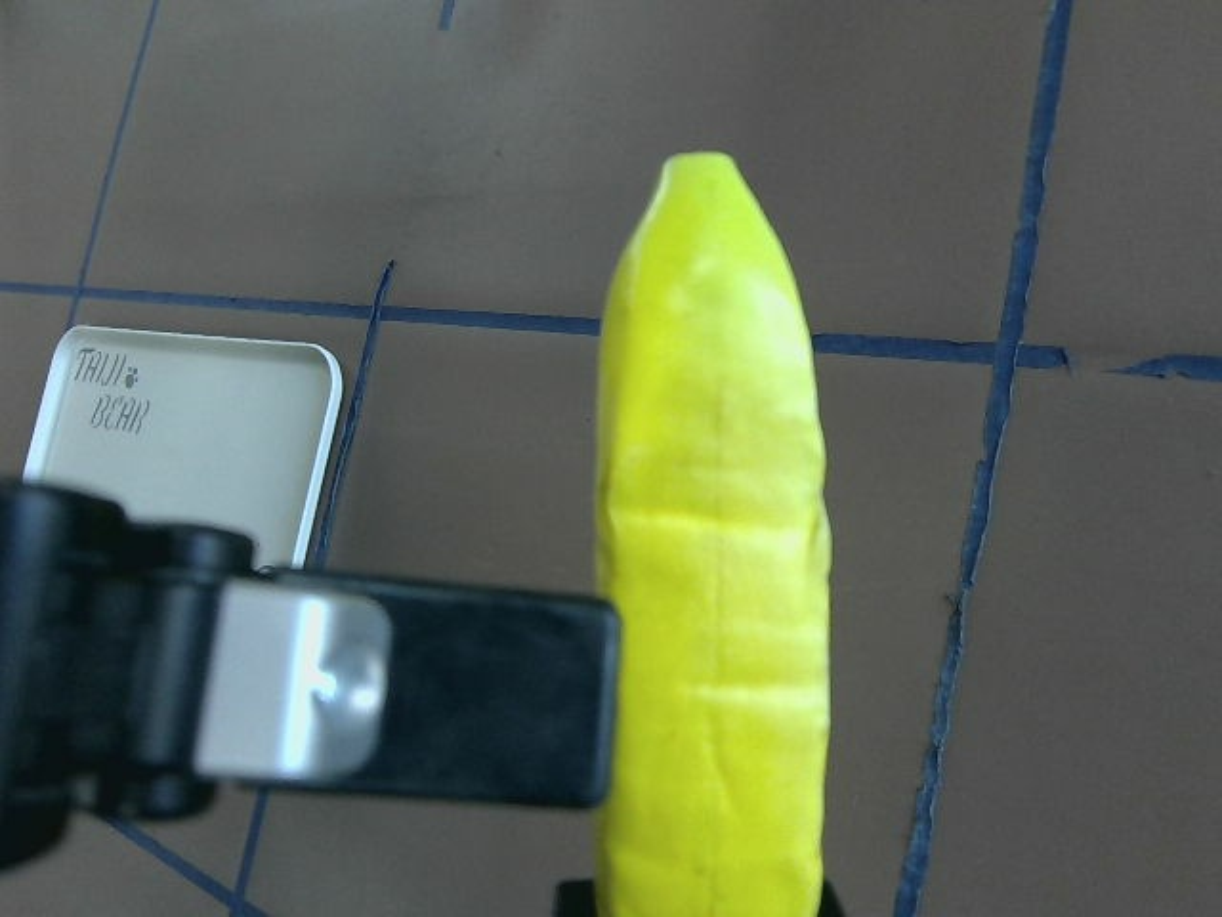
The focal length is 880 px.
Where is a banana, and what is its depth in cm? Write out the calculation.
Pixel: (715, 539)
Edge pixels: (598, 534), (829, 534)
Span in the image = 829 - 598 = 231 px
Physical span: about 3.3 cm
Depth = focal length * physical span / span in the image = 880 * 3.3 / 231 = 12.6 cm
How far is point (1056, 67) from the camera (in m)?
0.398
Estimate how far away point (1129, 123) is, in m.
0.378
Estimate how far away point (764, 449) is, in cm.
12.2
